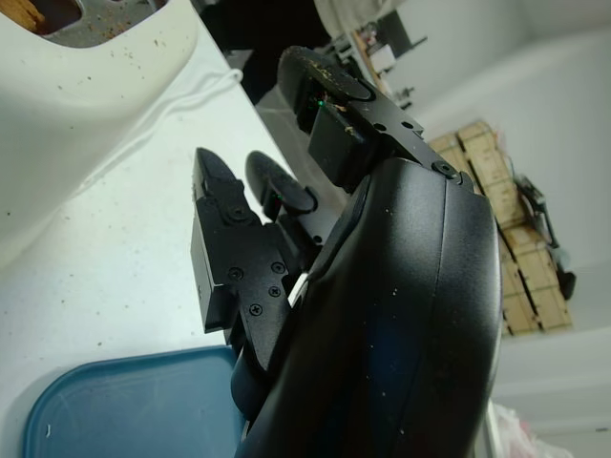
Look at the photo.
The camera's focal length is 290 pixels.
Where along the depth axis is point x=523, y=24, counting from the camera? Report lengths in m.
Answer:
~2.634 m.
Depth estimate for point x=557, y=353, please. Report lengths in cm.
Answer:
~265.9 cm.
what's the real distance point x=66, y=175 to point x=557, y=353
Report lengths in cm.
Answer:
~383.4 cm.
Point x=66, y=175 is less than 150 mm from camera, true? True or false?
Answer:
True.
